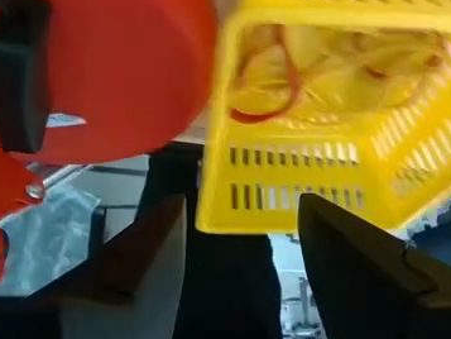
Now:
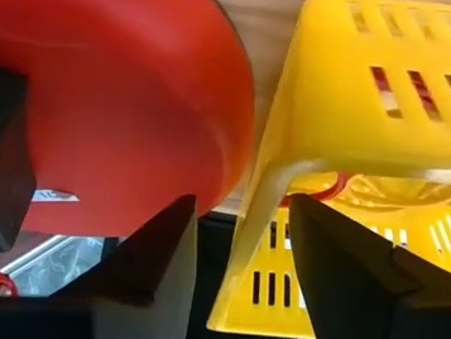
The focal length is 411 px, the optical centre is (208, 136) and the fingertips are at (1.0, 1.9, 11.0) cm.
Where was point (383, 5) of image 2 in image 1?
out of view
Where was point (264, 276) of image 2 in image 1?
[240, 187]
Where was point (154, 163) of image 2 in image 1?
[146, 77]
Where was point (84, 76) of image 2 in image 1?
out of view
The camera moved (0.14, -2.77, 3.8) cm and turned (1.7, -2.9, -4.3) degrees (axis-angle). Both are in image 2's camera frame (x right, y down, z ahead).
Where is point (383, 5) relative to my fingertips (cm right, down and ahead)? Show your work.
Same point in image 1: out of view, so can't triangulate
Depth: about 9.6 cm
Right of the camera = (x - centre x) * depth / focal length = (383 - 208) * 9.6 / 411 = 4.1 cm
Down from the camera = (y - centre y) * depth / focal length = (5 - 136) * 9.6 / 411 = -3.1 cm
From the fingertips = (right, down, depth) - fingertips = (4.1, -3.1, 9.6) - (1.0, 1.9, 11.0) = (3.1, -5.0, -1.4) cm
Would closing now pinch that exact spot? no
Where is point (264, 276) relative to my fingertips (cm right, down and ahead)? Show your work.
Same point in image 1: (240, 187)
Lens distortion: small
Without the rotation = (240, 187) rotated by (-1.7, 2.9, 4.3) degrees = (257, 203)
Parallax in y = 203 - 276 = -73 px
Pixels from centre = 203 - 136 = 67 px
Depth = (focal length * move down - pixels from centre * move ahead) / parallax = (411 * (-2.77) - 67 * 3.8) / (-73) = (-1138.47 - 254.6) / (-73) = -1393.07 / (-73) = 19.1 cm
Right of the camera = (x - centre x) * depth / focal length = (264 - 208) * 19.1 / 411 = 2.6 cm
Down from the camera = (y - centre y) * depth / focal length = (276 - 136) * 19.1 / 411 = 6.5 cm
From the fingertips = (right, down, depth) - fingertips = (2.6, 6.5, 19.1) - (1.0, 1.9, 11.0) = (1.6, 4.6, 8.1) cm
Would closing now pinch that exact spot? no
